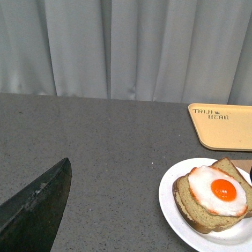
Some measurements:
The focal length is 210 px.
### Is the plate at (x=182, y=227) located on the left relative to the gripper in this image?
nope

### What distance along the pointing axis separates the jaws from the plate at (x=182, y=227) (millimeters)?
129 millimeters

